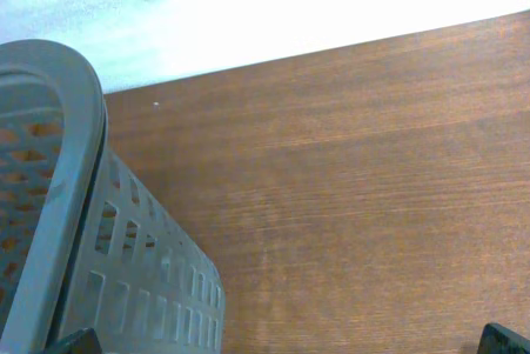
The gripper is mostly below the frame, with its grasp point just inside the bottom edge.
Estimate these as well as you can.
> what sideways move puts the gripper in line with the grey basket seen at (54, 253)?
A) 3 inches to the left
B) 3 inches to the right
A)
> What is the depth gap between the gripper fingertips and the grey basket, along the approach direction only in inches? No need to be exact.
2 inches
